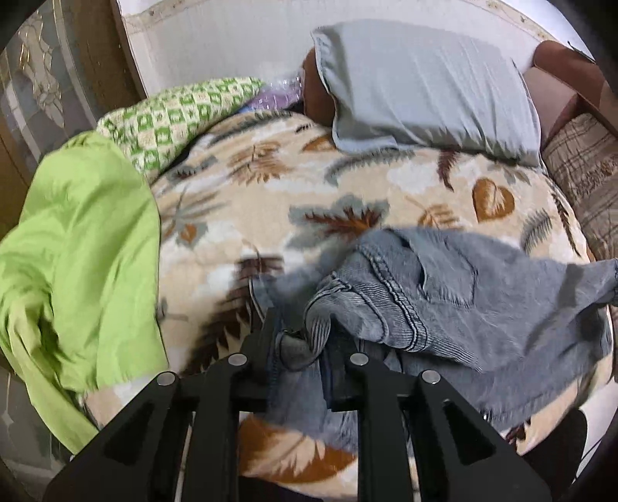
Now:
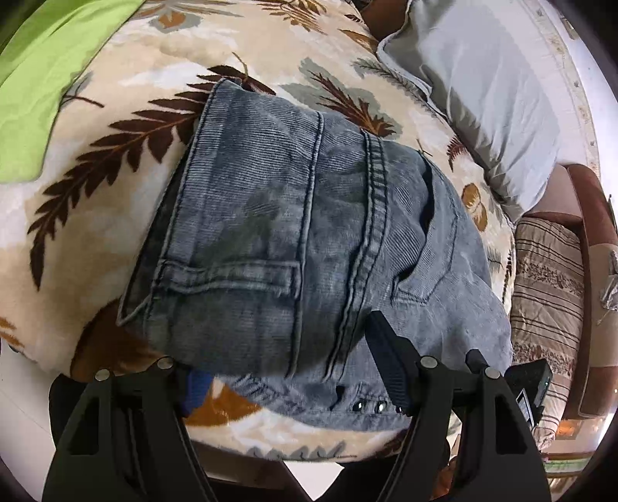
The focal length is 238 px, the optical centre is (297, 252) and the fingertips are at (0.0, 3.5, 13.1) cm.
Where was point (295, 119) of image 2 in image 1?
[303, 282]
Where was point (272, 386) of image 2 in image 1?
[354, 435]
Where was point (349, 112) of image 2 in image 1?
[340, 227]
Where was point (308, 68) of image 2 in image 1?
[296, 216]
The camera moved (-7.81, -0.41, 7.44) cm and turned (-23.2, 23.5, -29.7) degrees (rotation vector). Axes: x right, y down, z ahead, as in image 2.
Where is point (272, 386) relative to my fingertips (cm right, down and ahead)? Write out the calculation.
Same point in image 1: (354, 435)
Lens distortion: too large to triangulate
Estimated depth: about 12.7 cm
Right of the camera: about -1.5 cm
Down from the camera: about 8.1 cm
From the fingertips = (right, down, depth) - fingertips = (-1.5, 8.1, 12.7) - (0.0, 3.5, 13.1) = (-1.5, 4.6, -0.4) cm
If I closed now, would that point be between the fingertips? no
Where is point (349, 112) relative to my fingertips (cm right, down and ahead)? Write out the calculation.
Same point in image 1: (340, 227)
Lens distortion: too large to triangulate
Estimated depth: about 21.8 cm
Right of the camera: about 5.5 cm
Down from the camera: about -15.0 cm
From the fingertips = (right, down, depth) - fingertips = (5.5, -15.0, 21.8) - (0.0, 3.5, 13.1) = (5.5, -18.5, 8.7) cm
If I closed now, would that point be between the fingertips? no
